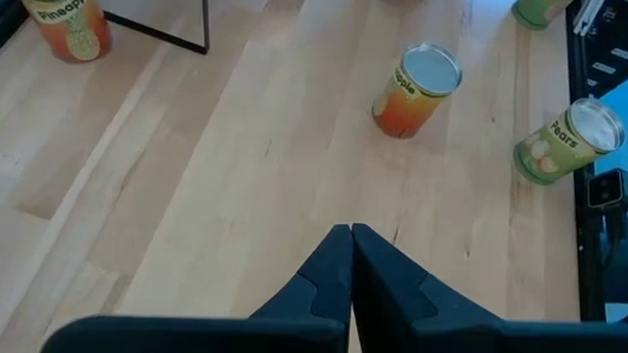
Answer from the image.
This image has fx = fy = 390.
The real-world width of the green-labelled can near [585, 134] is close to 6.2 cm.
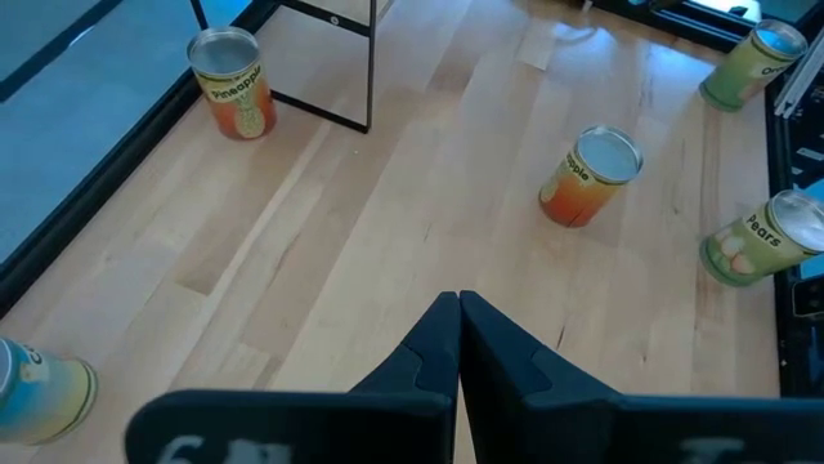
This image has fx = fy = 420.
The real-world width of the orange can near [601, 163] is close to 6.3 cm.
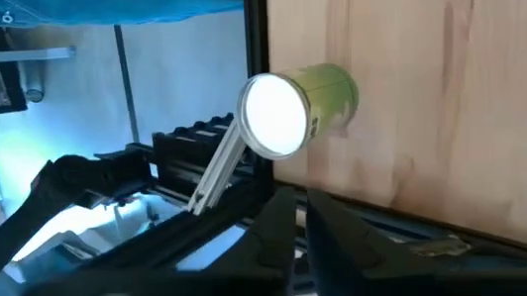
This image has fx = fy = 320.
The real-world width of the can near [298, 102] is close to 6.0 cm.
